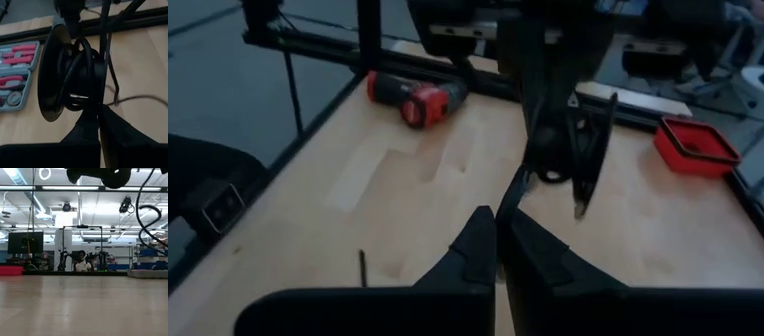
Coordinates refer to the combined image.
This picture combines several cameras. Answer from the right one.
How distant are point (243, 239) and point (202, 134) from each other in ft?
5.02

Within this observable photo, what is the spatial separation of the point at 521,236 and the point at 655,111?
2.518ft

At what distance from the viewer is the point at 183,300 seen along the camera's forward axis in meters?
0.31

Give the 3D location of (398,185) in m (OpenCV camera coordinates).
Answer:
(-0.095, 0.024, 0.459)

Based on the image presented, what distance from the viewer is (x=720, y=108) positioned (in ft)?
8.66

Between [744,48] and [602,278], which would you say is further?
[744,48]

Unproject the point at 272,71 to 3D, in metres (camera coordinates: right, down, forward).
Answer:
(-1.200, -0.598, 1.993)

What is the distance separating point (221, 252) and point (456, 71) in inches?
20.34

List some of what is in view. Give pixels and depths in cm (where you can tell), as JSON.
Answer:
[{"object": "tray", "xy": [690, 146]}, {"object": "drill", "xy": [418, 96], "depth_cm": 53.1}]

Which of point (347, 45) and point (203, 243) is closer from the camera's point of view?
point (203, 243)

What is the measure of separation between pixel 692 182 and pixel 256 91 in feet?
6.81

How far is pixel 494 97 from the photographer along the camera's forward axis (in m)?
0.68

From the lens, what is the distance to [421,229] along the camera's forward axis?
0.41 metres

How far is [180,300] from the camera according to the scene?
308mm

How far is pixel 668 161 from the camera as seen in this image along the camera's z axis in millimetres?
595

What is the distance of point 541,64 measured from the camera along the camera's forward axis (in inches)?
7.60

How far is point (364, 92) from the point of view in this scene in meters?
0.62

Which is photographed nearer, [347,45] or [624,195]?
[624,195]
